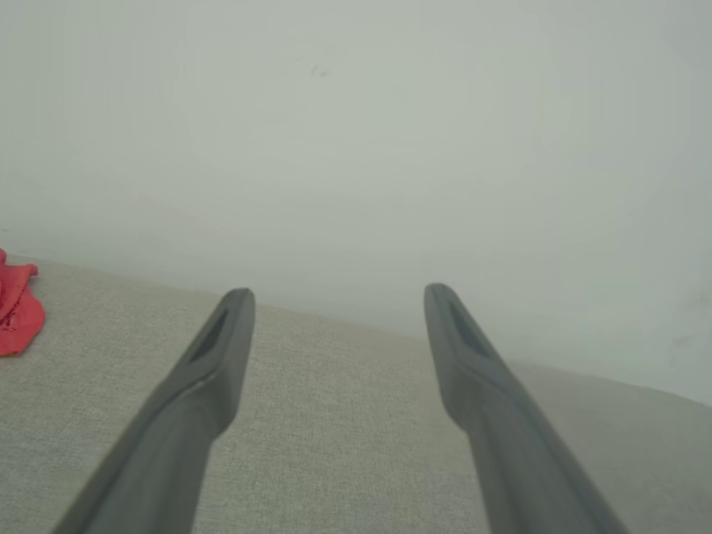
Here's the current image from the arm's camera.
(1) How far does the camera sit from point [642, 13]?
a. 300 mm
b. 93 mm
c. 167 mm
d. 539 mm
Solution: d
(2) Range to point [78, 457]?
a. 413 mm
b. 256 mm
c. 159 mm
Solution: b
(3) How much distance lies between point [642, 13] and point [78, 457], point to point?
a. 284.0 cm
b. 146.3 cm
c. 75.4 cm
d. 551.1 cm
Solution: c
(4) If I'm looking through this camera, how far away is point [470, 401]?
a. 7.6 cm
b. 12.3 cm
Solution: a
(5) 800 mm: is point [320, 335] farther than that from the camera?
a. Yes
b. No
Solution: b
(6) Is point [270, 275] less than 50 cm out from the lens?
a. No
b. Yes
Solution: a
